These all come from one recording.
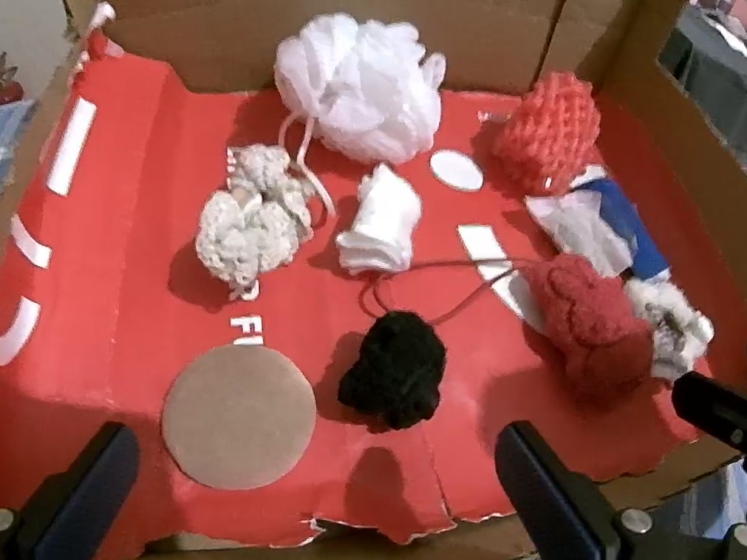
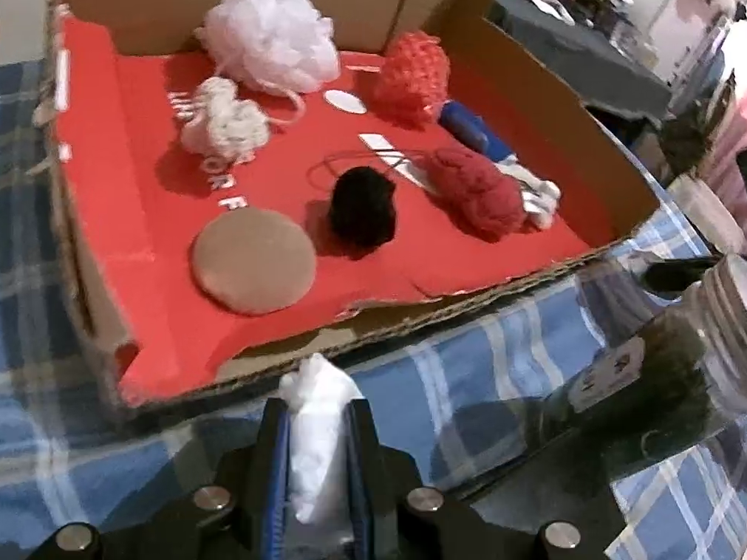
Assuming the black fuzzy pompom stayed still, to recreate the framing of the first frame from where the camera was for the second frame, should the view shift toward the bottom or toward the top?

toward the top

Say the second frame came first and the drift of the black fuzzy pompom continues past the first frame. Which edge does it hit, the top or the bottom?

the bottom

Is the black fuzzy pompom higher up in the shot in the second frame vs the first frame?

yes

